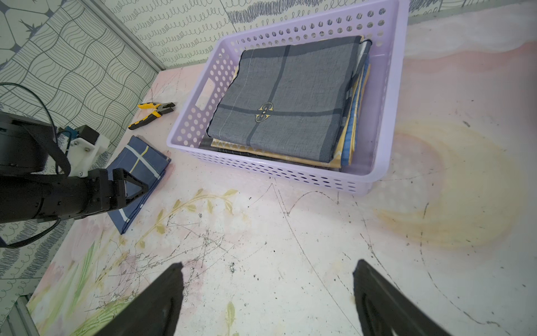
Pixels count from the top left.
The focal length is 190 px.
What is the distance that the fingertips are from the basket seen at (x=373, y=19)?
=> 353mm, roughly.
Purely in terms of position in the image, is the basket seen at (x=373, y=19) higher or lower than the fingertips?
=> In the image, the basket seen at (x=373, y=19) appears higher than the fingertips.
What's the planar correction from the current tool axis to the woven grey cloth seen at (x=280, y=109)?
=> The gripper should go 21mm right and 29mm up.
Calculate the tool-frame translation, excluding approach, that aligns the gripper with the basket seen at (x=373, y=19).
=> It's 159mm right and 144mm up.
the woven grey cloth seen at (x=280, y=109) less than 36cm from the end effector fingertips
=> Yes
